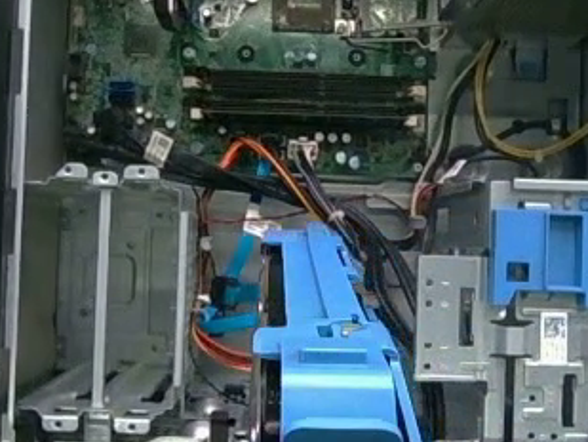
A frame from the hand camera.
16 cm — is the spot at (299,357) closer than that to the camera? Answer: yes
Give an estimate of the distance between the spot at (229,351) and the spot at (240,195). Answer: 10.1 cm
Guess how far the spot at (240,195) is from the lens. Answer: 46.9 cm
